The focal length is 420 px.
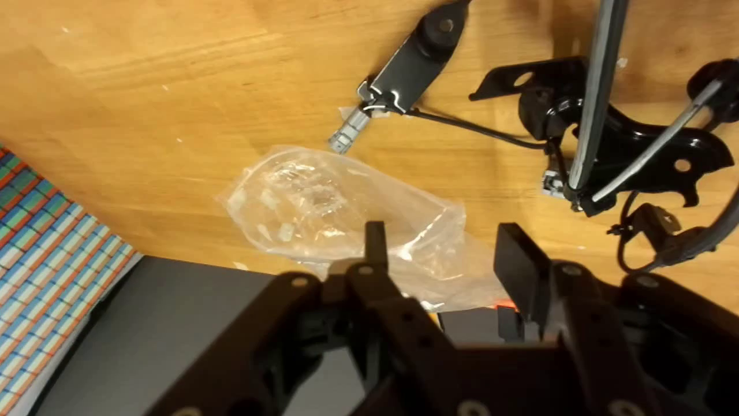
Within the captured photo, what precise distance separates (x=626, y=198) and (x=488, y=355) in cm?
28.3

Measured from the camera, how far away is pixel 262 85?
344 mm

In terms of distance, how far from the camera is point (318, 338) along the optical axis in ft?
0.382

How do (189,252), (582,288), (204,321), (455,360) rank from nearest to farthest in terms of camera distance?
(455,360)
(582,288)
(189,252)
(204,321)

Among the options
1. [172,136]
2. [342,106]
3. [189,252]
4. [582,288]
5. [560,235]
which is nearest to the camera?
[582,288]

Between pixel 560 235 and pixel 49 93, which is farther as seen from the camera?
pixel 49 93

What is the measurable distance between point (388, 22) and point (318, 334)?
21.4 cm

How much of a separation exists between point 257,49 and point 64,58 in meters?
0.225

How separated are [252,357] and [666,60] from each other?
25.9 cm

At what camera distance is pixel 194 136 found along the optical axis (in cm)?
43.2

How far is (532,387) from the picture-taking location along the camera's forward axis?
83 millimetres

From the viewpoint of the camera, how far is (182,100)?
393 mm

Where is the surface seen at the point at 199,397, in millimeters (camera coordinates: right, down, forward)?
(-31, 34, 78)

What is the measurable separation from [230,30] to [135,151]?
265 millimetres

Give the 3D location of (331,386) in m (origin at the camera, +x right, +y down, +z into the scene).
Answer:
(-0.075, 0.332, 0.796)

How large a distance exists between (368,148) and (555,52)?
0.163m

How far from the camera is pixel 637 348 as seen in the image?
118 mm

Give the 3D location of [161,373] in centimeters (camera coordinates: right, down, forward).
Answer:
(-45.3, 35.3, 91.6)

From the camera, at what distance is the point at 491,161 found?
33.1cm

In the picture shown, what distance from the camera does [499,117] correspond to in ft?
0.969

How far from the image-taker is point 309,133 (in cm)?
37.0

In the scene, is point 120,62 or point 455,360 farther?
point 120,62
